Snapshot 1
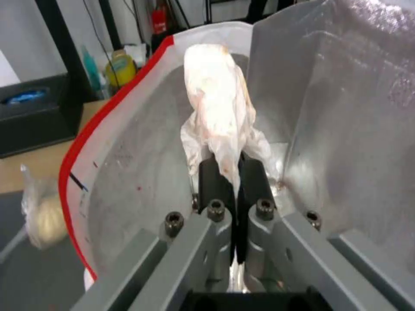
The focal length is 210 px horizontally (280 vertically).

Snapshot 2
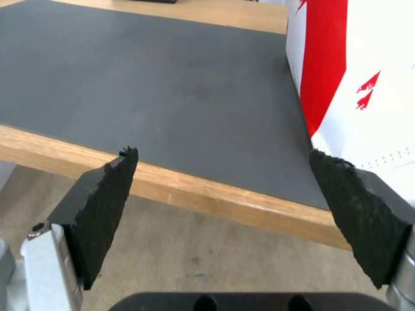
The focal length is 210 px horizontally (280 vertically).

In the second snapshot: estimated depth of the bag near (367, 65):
16.2 centimeters
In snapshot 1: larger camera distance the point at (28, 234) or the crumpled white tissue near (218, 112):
The point at (28, 234)
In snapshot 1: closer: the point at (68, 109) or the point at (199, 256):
The point at (199, 256)
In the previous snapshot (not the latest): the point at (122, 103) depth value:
19.0 centimeters
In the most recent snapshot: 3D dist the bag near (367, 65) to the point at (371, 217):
11.9 centimeters
